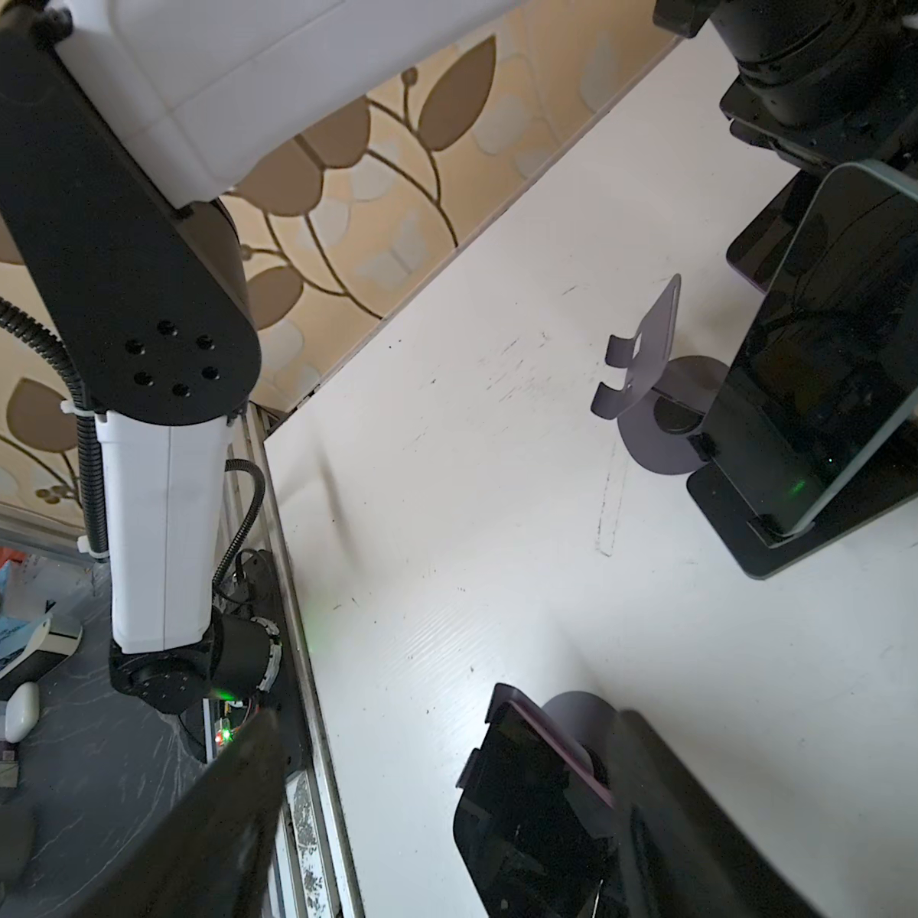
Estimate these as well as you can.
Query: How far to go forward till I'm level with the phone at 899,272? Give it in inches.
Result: 4.7 inches
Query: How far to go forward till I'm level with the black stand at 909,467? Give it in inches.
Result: 7.0 inches
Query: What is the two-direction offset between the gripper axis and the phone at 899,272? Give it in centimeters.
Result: right by 15.4 centimeters and up by 6.0 centimeters
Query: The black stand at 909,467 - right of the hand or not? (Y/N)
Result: Y
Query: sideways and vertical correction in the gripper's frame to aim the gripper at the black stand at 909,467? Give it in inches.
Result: right by 9.6 inches and down by 1.6 inches
